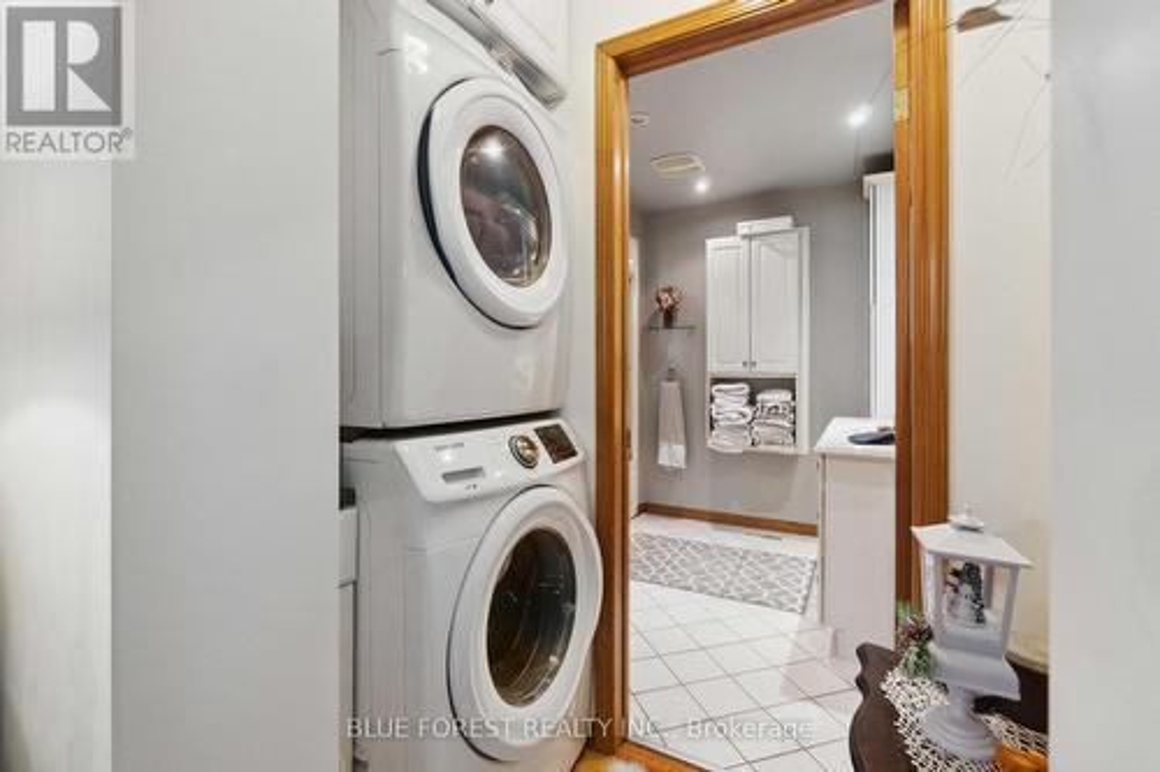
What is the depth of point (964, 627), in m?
0.74
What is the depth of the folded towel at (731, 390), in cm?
382.4
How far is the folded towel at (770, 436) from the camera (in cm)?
366.0
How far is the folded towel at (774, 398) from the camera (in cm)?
366.1
